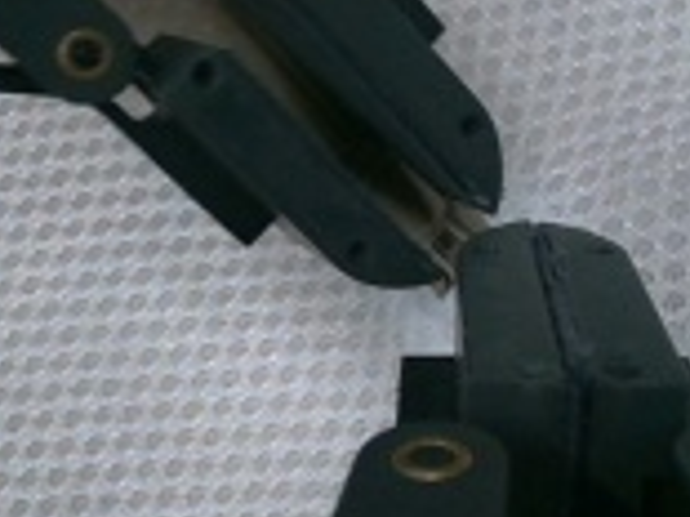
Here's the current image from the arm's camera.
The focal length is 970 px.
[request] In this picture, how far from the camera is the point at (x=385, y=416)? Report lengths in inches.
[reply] About 5.1 in.
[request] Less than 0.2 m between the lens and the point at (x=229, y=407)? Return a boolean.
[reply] true
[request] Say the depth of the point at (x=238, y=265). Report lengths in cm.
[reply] Estimated at 14.3 cm.
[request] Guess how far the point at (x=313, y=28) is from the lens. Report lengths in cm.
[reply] 10.7 cm, roughly.
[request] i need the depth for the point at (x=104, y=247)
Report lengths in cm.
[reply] Looks like 15.0 cm.
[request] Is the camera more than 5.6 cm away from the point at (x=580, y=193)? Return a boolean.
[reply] true
